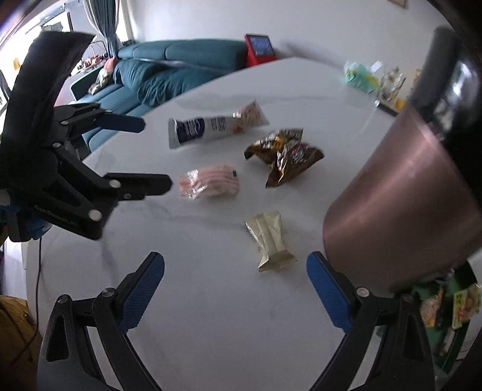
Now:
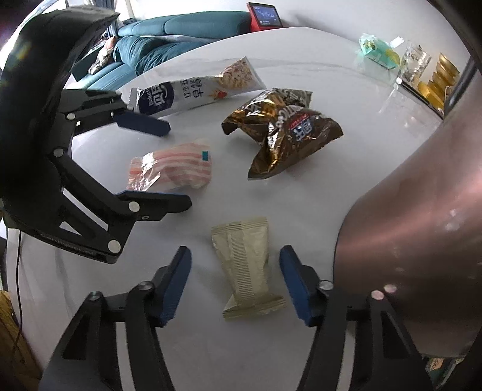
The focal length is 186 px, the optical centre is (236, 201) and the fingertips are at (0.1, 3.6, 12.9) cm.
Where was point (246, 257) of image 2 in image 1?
[269, 233]
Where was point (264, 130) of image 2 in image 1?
[273, 157]
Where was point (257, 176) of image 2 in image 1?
[271, 186]
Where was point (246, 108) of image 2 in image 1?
[261, 143]
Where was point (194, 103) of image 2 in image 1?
[219, 135]
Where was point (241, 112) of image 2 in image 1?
[258, 145]
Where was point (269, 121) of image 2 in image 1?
[277, 151]
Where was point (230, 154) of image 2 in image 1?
[249, 172]
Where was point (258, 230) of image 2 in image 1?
[275, 217]
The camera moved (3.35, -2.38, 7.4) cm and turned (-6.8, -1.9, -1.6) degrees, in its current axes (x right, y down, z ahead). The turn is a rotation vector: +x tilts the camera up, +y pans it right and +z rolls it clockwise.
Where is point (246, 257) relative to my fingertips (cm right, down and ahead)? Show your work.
Match in image 1: (269, 233)
Lens distortion: small
Without the rotation = (269, 233) rotated by (6.8, 1.9, 1.6) degrees = (274, 212)
Shift in y = 212 - 257 = -45 px
Pixels from centre = 212 - 201 = 11 px
Depth = (focal length * move down - pixels from centre * move ahead) / shift = (186 * (-2.38) - 11 * 7.4) / (-45) = (-442.68 - 81.4) / (-45) = -524.08 / (-45) = 11.6 cm
Right of the camera = (x - centre x) * depth / focal length = (246 - 236) * 11.6 / 186 = 0.6 cm
Down from the camera = (y - centre y) * depth / focal length = (257 - 201) * 11.6 / 186 = 3.5 cm
Offset = (right, down, depth) - fingertips = (0.6, 3.5, 11.6) - (0.1, 3.6, 12.9) = (0.5, -0.1, -1.3) cm
Would the fingertips close on that exact spot? yes
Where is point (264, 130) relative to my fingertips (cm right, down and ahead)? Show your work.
Match in image 1: (273, 157)
Lens distortion: small
Without the rotation = (273, 157) rotated by (6.8, 1.9, 1.6) degrees = (283, 134)
Shift in x = 283 - 264 = 19 px
Pixels from centre = 283 - 236 = 47 px
Depth = (focal length * move right - pixels from centre * move ahead) / shift = (186 * 3.35 - 47 * 7.4) / 19 = (623.1 - 347.8) / 19 = 275.3 / 19 = 14.5 cm
Right of the camera ≈ 2.4 cm
Down from the camera ≈ -5.9 cm
Offset = (right, down, depth) - fingertips = (2.4, -5.9, 14.5) - (0.1, 3.6, 12.9) = (2.3, -9.5, 1.6) cm
Would the fingertips close on that exact spot? no
